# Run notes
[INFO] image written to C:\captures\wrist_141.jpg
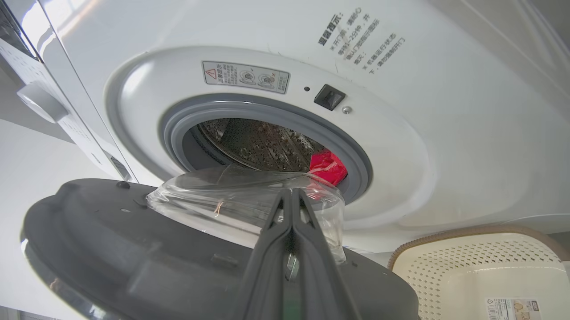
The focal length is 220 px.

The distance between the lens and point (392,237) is 48.3 centimetres.
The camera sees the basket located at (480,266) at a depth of 40.5 centimetres.
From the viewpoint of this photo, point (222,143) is 48.1 centimetres away.
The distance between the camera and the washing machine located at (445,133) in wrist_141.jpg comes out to 18.9 centimetres.
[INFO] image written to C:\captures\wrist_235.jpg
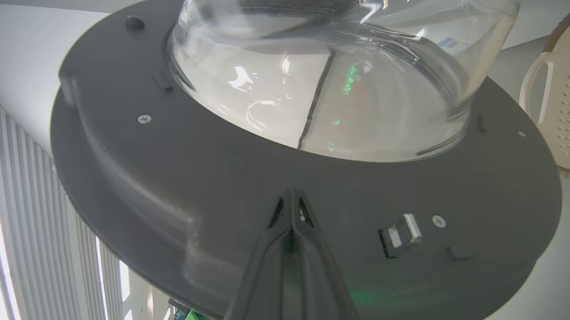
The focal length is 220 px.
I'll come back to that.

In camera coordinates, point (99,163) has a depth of 11.5 centimetres.
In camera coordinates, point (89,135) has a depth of 11.9 centimetres.
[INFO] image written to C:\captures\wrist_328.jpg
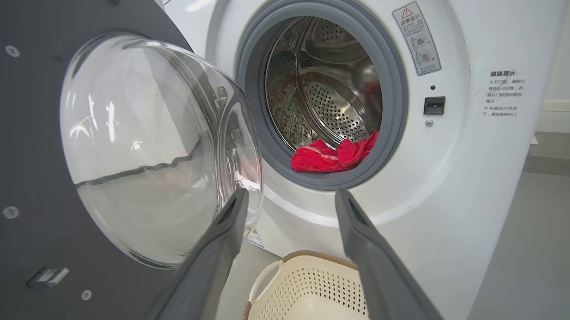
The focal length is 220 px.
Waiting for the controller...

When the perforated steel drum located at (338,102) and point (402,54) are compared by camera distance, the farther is the perforated steel drum located at (338,102).
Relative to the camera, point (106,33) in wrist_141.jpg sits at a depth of 16.3 centimetres.
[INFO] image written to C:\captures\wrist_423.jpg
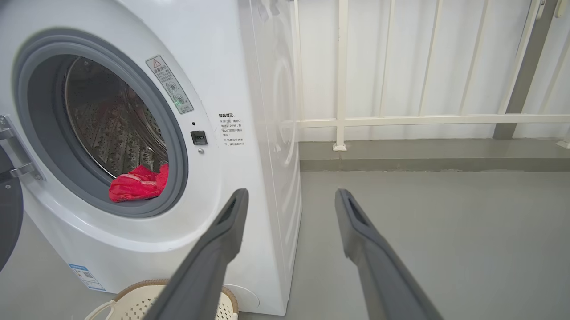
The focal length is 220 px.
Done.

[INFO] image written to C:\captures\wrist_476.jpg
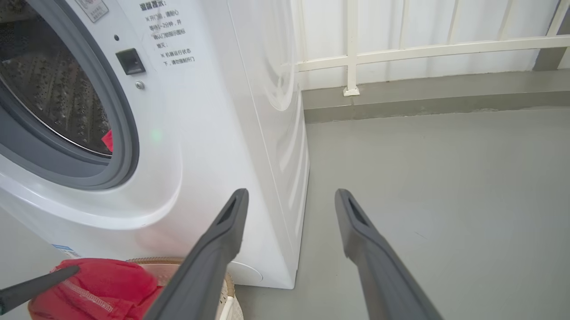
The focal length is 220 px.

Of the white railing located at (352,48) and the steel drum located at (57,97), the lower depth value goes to the steel drum.
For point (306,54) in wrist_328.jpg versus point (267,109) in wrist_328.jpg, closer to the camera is point (267,109) in wrist_328.jpg.
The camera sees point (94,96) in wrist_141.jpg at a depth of 23.9 centimetres.
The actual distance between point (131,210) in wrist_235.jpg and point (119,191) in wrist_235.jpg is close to 1.2 centimetres.
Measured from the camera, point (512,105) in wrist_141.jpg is 15.1 centimetres away.
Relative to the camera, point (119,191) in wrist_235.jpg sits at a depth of 11.0 centimetres.
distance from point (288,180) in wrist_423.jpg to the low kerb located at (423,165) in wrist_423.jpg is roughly 79.6 centimetres
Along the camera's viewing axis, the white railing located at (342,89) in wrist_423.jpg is 100.8 centimetres out.
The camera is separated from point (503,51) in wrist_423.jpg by 83.3 centimetres.
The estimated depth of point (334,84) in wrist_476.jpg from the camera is 101.0 centimetres.
